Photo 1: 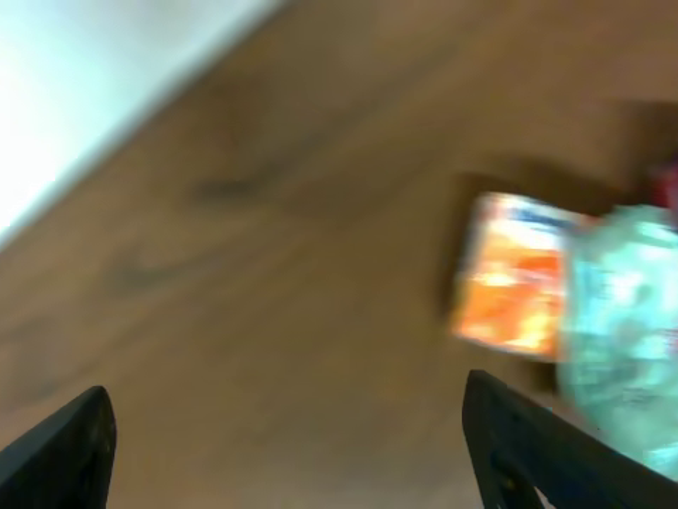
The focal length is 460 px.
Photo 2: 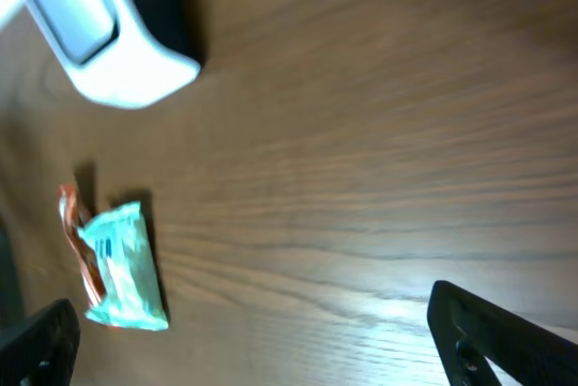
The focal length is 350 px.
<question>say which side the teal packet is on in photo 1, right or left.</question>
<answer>right</answer>
